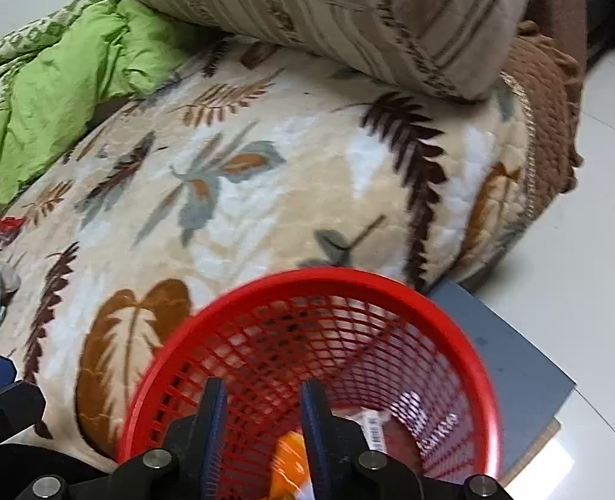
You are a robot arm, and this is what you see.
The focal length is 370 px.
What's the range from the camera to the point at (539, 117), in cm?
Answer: The distance from the camera to the point at (539, 117) is 33 cm.
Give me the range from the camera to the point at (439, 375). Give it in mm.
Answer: From the lens, the point at (439, 375) is about 191 mm away.
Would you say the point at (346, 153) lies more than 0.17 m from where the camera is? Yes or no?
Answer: yes
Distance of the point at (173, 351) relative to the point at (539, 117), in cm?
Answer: Going straight from the point at (539, 117) to the point at (173, 351) covers 43 cm.
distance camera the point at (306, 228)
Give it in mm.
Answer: The depth of the point at (306, 228) is 274 mm.
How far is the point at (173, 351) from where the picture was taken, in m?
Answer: From where the picture was taken, the point at (173, 351) is about 0.22 m away.
